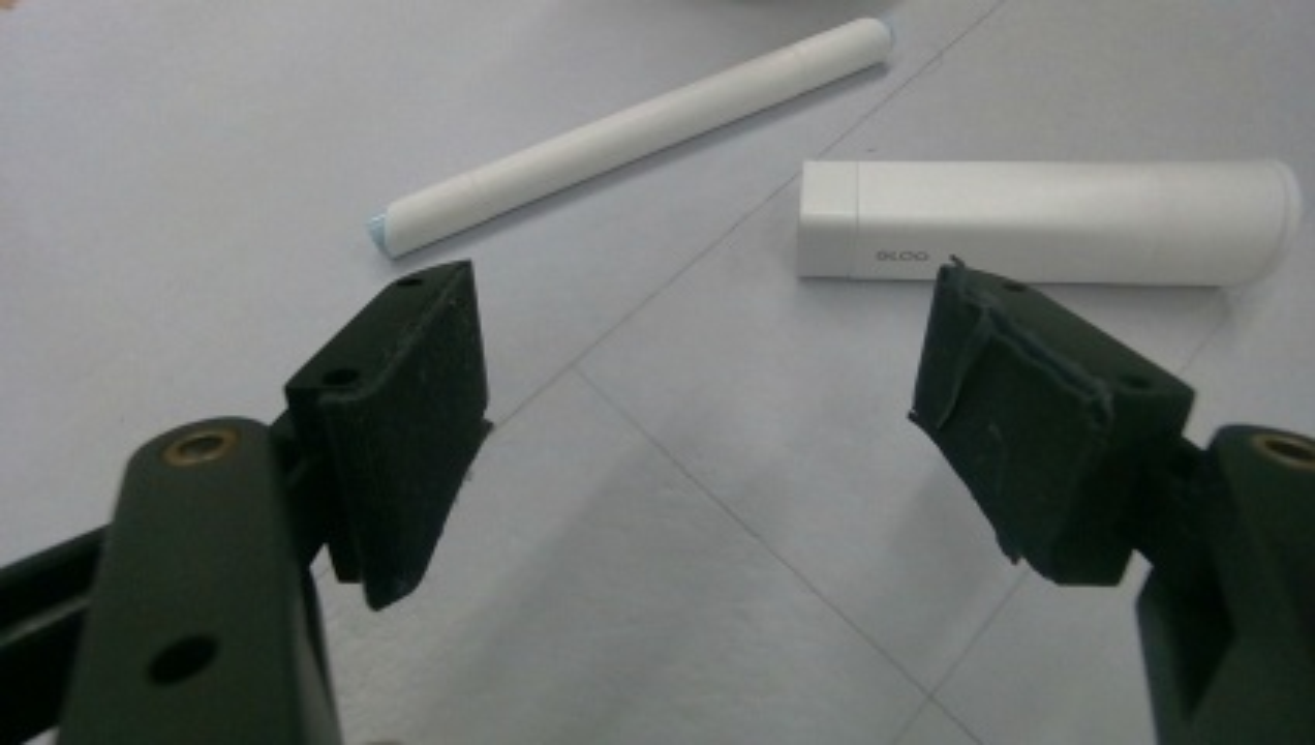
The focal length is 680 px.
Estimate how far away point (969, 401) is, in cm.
9.4
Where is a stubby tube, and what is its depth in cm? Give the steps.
Pixel: (1049, 218)
Edges: (1049, 164), (1050, 282)
Apparent size = sqrt((1050 - 1049)^2 + (282 - 164)^2) = 118 px
True size: about 2.4 cm
Depth = focal length * true size / apparent size = 680 * 2.4 / 118 = 13.8 cm
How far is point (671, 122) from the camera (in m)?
0.173
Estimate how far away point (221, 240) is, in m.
0.184
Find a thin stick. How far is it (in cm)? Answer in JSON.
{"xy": [631, 131], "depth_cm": 17.2}
